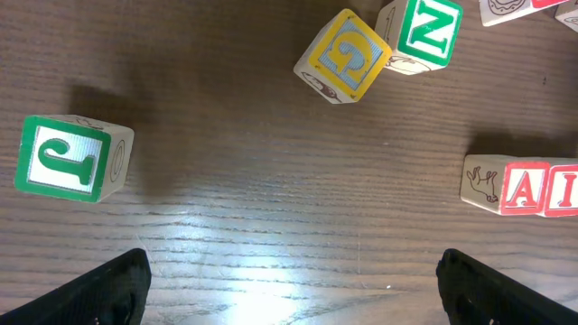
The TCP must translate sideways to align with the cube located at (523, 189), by 13 centimeters to the right.
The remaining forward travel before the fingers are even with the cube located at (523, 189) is 7 centimeters.
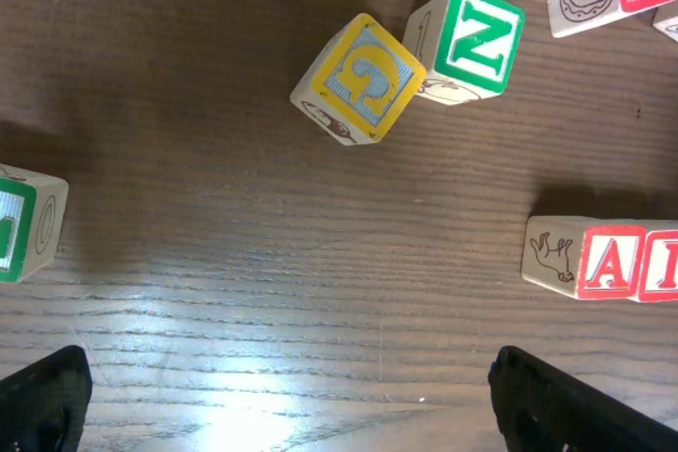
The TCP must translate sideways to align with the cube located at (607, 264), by 13 centimeters to the right.
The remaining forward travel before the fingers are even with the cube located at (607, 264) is 7 centimeters.
